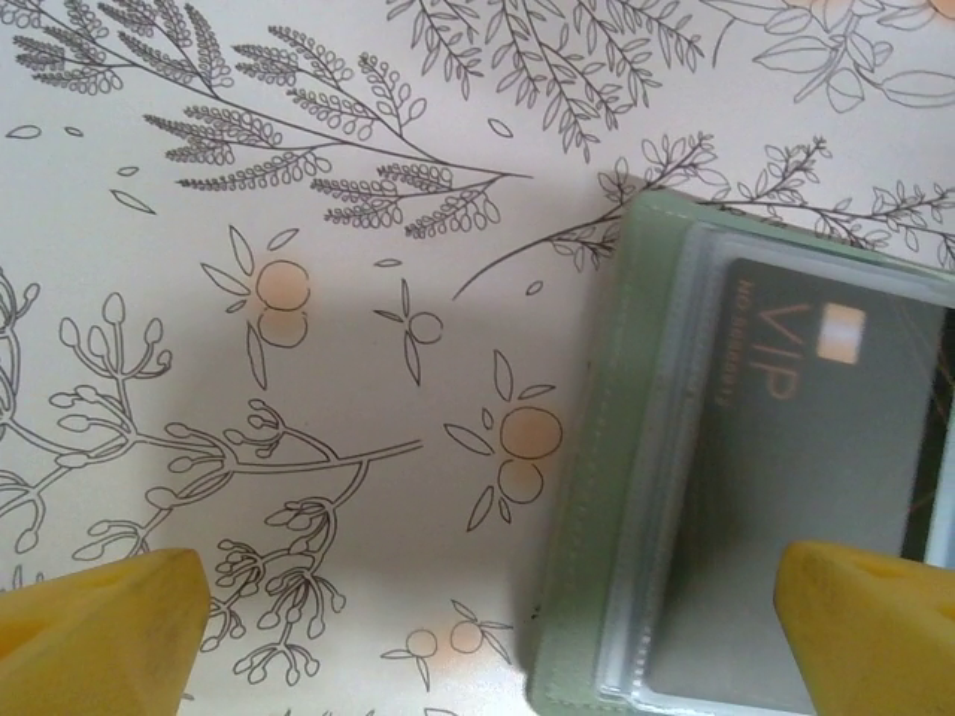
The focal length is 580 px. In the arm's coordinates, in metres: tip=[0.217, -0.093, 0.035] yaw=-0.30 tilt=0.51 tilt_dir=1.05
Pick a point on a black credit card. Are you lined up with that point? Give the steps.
Black credit card: pixel (827, 402)
Where the gripper would land: (478, 532)
Gap right in the image ≈ 0.070 m
Gap up in the image ≈ 0.026 m
Image right, in the arm's axes = (cos(yaw), sin(yaw)) = (cos(-0.30), sin(-0.30)) = (0.955, -0.296)
Image up, in the arm's axes = (-sin(yaw), cos(yaw)) = (0.296, 0.955)
Move = gap right * image right + gap up * image up = 0.070 * (0.955, -0.296) + 0.026 * (0.296, 0.955) = (0.075, 0.004) m
New position = tip + move = (0.217, -0.093) + (0.075, 0.004) = (0.292, -0.089) m
Distance to move = sqrt(0.075^2 + 0.004^2) = 0.075 m
Lined up (within 0.02 m)? 0.075 >= 0.02, so no
